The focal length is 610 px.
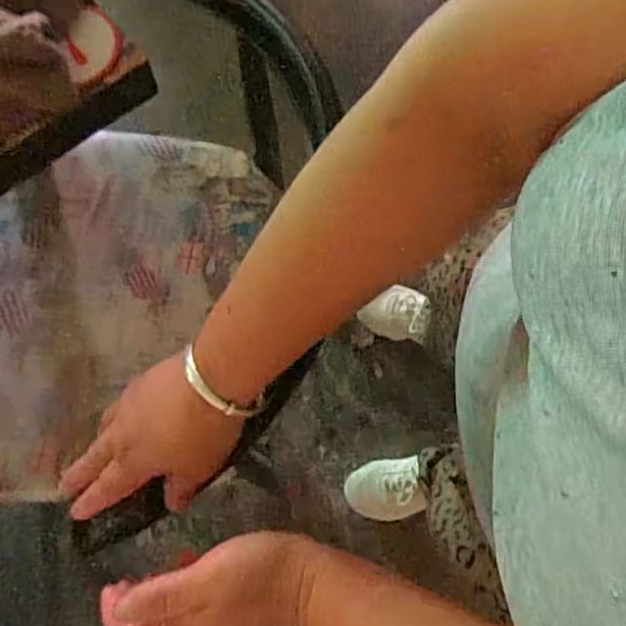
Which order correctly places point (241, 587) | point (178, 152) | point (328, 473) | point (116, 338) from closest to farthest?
point (241, 587) < point (116, 338) < point (178, 152) < point (328, 473)

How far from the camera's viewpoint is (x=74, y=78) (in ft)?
1.579

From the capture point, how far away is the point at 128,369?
72.3 cm

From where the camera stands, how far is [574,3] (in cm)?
23.7

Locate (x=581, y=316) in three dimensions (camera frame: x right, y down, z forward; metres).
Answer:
(0.081, 0.001, 0.186)

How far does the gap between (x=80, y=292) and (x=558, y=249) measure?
2.131ft

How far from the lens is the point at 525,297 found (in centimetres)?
21.6

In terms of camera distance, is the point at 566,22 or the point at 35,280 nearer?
the point at 566,22

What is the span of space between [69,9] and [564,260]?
0.472 m

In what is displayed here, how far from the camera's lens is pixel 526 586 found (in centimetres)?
19.7

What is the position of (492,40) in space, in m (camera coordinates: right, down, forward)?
(0.076, -0.116, 0.254)

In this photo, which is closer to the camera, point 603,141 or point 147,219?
point 603,141

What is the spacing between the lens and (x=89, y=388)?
0.718 meters

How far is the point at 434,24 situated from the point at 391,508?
36.29 inches

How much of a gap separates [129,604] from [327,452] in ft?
2.621

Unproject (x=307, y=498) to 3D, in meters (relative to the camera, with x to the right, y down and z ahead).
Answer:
(-0.010, 0.325, 1.089)

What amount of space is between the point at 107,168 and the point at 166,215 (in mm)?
102

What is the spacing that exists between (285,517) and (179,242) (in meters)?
0.553

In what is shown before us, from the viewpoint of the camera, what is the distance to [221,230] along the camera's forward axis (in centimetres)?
77.0

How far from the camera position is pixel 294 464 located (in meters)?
1.105

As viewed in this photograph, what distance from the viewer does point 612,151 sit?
0.183 m

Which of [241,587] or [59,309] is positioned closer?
[241,587]

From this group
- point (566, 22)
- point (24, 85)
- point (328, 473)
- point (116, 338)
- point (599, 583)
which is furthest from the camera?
point (328, 473)
